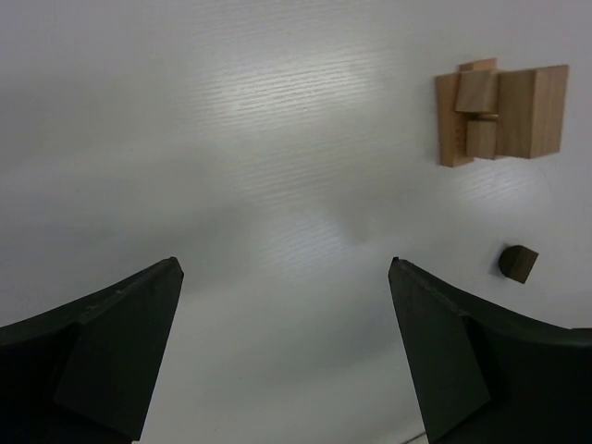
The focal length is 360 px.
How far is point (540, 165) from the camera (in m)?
0.36
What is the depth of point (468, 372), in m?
0.08
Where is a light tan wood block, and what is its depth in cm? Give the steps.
Pixel: (531, 106)
Endpoints: (529, 158), (534, 69)
Apparent size = √((534 − 529)² + (158 − 69)²) = 89 px
True size ≈ 5.8 cm
Depth = focal length × true size / apparent size = 360 × 5.8 / 89 = 23.5 cm
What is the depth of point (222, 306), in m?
0.28
